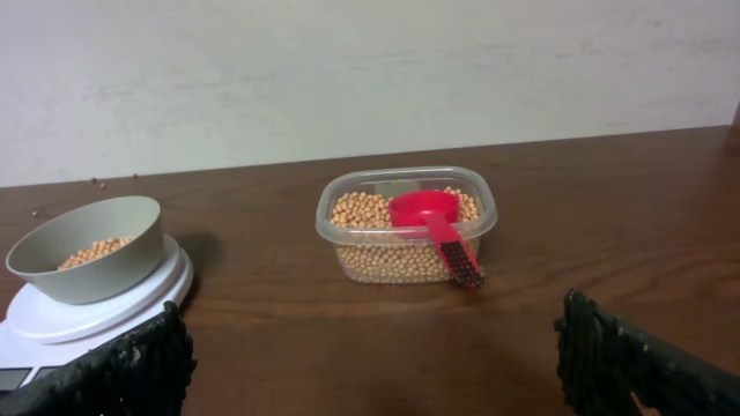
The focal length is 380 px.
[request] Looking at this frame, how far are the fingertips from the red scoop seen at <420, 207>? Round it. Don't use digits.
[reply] twenty-seven centimetres
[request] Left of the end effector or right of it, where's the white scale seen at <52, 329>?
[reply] left
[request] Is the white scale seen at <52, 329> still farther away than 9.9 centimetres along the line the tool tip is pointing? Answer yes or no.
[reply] yes
